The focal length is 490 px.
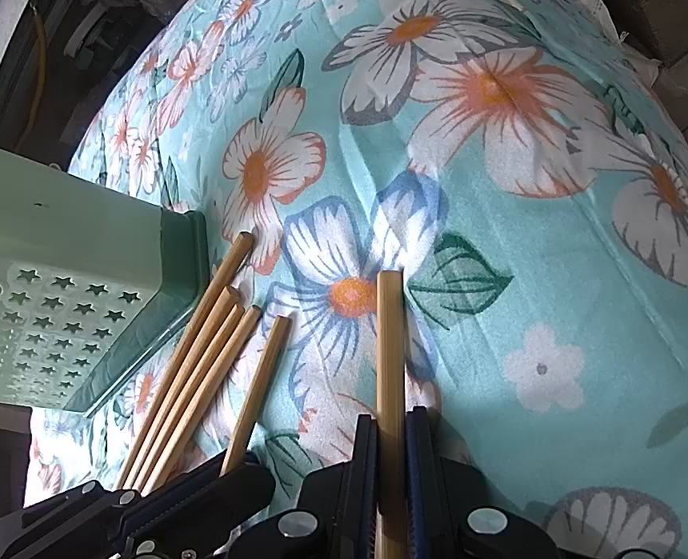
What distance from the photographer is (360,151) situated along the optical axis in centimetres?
14.8

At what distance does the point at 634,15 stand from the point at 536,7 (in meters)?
0.452

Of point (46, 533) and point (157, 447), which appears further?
point (157, 447)

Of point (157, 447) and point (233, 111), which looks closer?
point (157, 447)

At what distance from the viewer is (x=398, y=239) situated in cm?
12.6

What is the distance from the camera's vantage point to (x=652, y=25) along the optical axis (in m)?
0.493

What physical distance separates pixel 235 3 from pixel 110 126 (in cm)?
17.5

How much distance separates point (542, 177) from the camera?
0.107 meters

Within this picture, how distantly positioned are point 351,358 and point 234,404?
60 mm

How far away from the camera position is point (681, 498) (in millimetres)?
66

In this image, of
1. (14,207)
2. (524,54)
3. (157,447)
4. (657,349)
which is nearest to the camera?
(657,349)

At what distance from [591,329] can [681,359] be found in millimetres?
19

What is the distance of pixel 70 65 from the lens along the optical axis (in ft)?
2.502

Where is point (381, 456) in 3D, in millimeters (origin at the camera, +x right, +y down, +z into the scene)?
(8, 42, 112)

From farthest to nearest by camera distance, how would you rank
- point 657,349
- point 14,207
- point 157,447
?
point 157,447
point 14,207
point 657,349

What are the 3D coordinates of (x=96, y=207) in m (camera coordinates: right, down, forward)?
(-0.112, -0.034, 0.201)

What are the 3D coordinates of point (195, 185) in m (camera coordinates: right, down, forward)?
(-0.077, -0.049, 0.244)

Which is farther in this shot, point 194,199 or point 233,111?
point 194,199

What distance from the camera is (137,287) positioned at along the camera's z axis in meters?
0.205

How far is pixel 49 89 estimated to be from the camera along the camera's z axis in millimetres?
801

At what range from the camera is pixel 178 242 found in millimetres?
226

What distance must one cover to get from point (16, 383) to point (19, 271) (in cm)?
12.7

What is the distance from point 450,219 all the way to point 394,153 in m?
0.033
